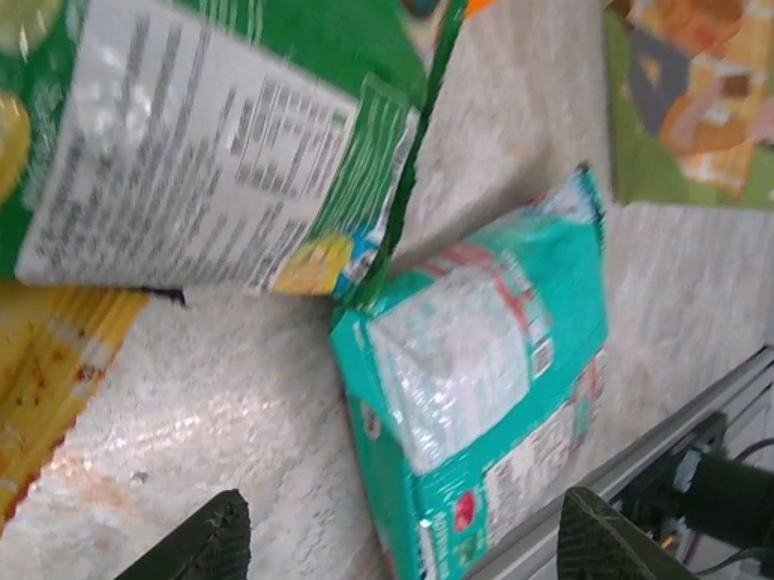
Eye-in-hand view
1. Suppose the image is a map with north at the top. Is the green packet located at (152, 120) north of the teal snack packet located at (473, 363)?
yes
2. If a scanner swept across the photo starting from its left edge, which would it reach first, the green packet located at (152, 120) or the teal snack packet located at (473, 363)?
the green packet
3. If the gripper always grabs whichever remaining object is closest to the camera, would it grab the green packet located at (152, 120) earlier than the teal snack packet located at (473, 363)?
yes
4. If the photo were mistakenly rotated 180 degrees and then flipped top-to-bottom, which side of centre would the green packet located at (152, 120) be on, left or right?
right
